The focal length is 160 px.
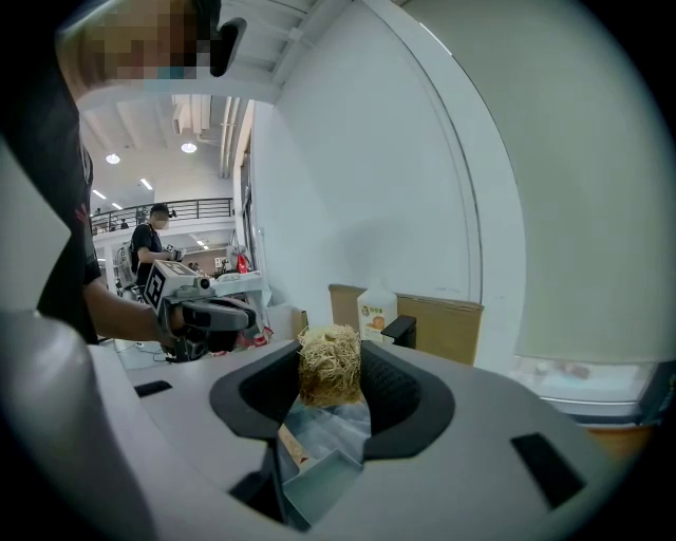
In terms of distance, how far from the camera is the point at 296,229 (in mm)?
1038

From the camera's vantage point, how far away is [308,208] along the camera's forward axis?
2.868ft

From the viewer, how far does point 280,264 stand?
54.47 inches

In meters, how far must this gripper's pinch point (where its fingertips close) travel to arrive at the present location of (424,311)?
0.380

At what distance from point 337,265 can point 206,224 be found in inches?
284.22

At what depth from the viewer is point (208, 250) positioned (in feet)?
18.548

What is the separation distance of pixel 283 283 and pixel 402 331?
1.240m

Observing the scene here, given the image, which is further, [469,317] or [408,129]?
[408,129]

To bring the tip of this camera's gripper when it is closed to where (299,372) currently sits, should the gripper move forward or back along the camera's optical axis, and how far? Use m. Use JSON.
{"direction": "back", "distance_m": 0.021}

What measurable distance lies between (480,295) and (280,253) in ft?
4.411

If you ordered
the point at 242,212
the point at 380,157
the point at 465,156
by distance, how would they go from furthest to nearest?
the point at 242,212
the point at 380,157
the point at 465,156

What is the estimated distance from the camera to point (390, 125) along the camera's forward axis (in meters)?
0.413

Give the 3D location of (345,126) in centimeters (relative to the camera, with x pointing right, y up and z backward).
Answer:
(4.3, 60.6, -55.9)

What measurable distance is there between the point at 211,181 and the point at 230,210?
1555 millimetres

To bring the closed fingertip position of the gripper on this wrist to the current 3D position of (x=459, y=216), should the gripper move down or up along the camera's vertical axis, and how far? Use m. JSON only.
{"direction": "up", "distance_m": 0.176}

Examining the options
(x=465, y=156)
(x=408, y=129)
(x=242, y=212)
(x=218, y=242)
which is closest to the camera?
(x=465, y=156)

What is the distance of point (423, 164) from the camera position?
1.217 ft

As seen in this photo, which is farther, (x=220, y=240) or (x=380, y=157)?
(x=220, y=240)

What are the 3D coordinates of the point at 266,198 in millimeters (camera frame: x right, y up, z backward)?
(-733, 717, -1532)

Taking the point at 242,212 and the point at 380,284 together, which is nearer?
the point at 380,284

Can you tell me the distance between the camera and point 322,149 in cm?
70.4

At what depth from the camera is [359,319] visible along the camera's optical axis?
0.442 metres

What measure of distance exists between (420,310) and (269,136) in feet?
6.601

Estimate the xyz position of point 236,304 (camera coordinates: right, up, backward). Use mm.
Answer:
(-150, -59, -212)

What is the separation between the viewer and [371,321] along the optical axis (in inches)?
16.19

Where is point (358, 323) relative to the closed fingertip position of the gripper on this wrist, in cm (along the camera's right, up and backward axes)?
(10.0, -18.7, -52.3)

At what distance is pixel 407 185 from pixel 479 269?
30.4cm
